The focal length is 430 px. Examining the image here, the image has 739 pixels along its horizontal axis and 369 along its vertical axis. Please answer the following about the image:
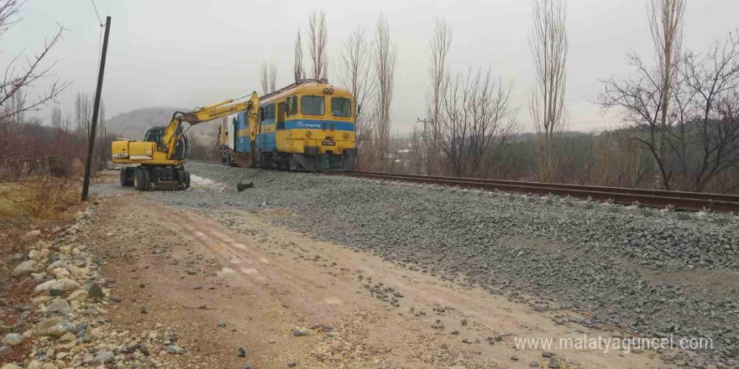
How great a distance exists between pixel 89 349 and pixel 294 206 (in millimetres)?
8881

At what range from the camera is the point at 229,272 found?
596 cm

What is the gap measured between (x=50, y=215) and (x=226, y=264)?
6.26m

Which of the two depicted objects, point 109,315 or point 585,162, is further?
point 585,162

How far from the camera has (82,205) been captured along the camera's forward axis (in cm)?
1217

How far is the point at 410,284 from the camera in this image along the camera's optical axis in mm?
5793

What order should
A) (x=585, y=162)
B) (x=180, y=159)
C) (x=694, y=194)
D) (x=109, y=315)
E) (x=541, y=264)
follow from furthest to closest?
(x=585, y=162), (x=180, y=159), (x=694, y=194), (x=541, y=264), (x=109, y=315)

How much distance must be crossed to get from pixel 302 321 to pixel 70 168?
24.8 m

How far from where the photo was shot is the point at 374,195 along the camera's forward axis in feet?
35.9

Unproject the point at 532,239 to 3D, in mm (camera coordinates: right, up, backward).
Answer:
(2505, -844, -6633)

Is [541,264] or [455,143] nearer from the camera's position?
[541,264]

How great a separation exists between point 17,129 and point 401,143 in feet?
135

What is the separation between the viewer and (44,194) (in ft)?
33.1

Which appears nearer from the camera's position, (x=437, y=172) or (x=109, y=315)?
(x=109, y=315)

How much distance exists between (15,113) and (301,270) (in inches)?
150

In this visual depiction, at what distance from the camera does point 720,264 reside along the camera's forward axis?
4.79m

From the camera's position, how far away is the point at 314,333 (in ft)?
13.5

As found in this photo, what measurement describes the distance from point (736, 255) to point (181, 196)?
597 inches

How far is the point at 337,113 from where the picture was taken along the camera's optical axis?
57.3 feet

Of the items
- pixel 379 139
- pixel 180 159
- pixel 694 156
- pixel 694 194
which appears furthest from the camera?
pixel 379 139

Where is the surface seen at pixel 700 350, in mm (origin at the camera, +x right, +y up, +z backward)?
(2940, -1479, -3838)

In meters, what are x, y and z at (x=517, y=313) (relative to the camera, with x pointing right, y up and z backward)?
(1.65, -1.43, -4.81)

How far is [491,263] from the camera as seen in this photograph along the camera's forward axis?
644 cm
